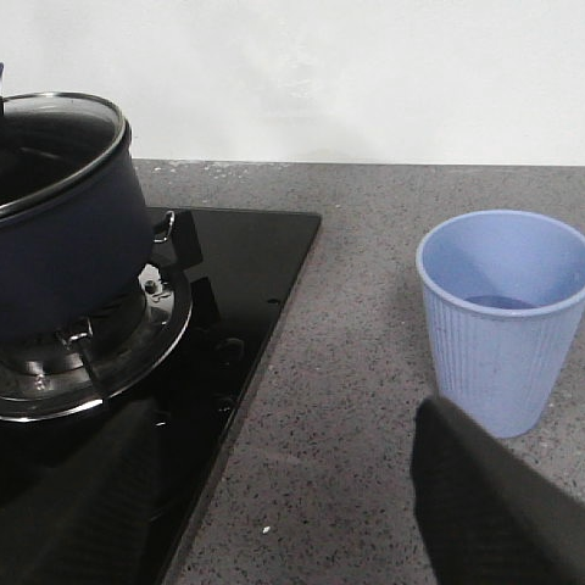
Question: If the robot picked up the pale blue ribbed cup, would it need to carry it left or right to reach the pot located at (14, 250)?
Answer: left

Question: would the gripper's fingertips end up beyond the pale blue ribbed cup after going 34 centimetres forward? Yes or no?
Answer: yes

